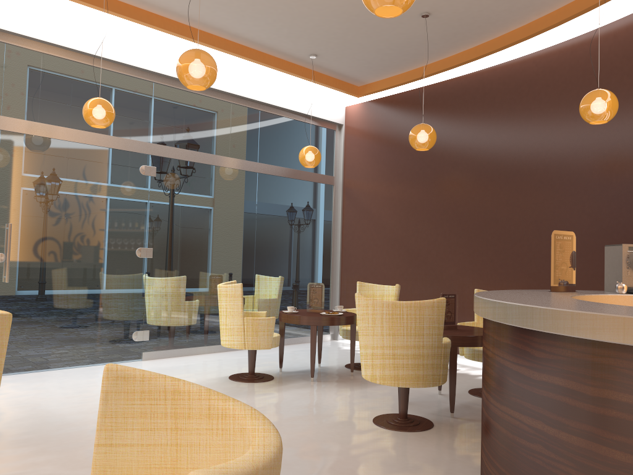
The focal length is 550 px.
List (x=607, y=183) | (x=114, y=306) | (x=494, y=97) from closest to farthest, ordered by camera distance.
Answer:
1. (x=607, y=183)
2. (x=114, y=306)
3. (x=494, y=97)

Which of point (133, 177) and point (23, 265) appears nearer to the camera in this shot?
point (23, 265)

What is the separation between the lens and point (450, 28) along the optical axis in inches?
251

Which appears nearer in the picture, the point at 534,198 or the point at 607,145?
the point at 607,145

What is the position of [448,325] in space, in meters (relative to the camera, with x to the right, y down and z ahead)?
(1.19, 0.79, 4.96)

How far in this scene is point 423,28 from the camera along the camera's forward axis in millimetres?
6385

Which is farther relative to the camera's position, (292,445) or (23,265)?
(23,265)

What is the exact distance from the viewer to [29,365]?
575cm

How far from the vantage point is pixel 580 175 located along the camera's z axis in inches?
232

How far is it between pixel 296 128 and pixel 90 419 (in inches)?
211

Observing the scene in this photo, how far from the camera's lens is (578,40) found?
5.98 m

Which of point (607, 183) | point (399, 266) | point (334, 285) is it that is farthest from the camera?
point (334, 285)

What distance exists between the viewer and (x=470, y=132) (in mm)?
7186

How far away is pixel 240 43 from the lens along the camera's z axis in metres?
6.99

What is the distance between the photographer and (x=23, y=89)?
5733 millimetres

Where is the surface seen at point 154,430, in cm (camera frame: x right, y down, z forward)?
(-34, 40, 114)

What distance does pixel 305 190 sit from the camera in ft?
27.8

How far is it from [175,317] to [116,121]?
8.14 feet

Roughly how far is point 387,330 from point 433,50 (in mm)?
4384

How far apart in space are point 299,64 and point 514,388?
6.14 metres

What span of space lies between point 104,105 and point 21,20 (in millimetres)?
1472

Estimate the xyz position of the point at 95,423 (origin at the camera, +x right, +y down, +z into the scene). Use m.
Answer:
(-1.64, 1.39, 4.08)

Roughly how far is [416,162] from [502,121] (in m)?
1.42
